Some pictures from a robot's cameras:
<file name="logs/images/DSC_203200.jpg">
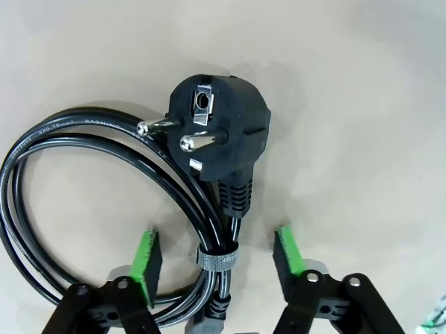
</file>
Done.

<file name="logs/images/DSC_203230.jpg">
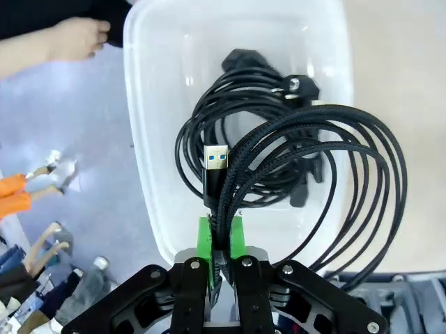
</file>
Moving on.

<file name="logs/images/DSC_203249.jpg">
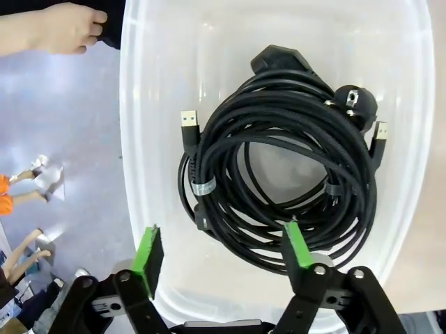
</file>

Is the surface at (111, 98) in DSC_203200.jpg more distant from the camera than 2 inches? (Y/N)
Y
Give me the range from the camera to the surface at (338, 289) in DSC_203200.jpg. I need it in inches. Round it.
Maybe 4 inches.
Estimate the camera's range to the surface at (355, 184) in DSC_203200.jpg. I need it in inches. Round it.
5 inches.
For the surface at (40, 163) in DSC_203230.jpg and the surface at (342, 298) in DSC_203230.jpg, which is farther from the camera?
That's the surface at (40, 163) in DSC_203230.jpg.
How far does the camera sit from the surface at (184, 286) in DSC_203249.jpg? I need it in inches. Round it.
The camera is 10 inches from the surface at (184, 286) in DSC_203249.jpg.
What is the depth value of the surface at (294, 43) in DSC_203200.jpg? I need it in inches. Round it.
Roughly 4 inches.
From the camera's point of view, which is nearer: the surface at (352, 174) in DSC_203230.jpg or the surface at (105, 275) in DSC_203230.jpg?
The surface at (352, 174) in DSC_203230.jpg is closer.
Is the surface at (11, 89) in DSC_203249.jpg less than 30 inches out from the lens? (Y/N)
N
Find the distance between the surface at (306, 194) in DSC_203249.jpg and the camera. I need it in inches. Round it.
Its depth is about 10 inches.
